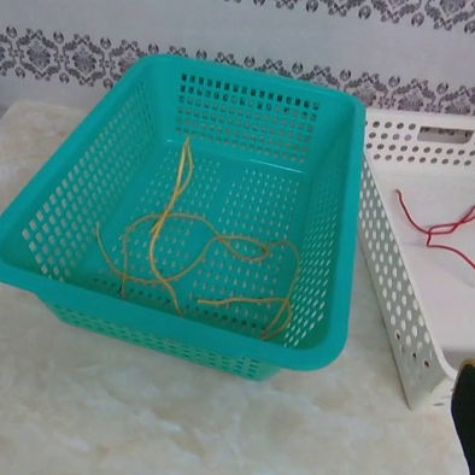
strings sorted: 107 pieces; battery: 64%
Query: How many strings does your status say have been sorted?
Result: My status says 107 pieces have been sorted.
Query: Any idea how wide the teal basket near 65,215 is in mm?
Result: 263
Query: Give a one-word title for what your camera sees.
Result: Baskets
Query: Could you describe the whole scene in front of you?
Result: A teal plastic basket with perforated sides sits on a pale, marbled surface, with several yellowish strings lying loosely inside it. To its right is part of a white perforated basket holding red string. Behind them is a light wall covering with bands of dark ornamental pattern, and a dark object pokes in at the lower right edge.
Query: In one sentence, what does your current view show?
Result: Two perforated plastic baskets, one teal and one white, rest on a pale surface with yellowish strings in the teal one and red string in the white one.
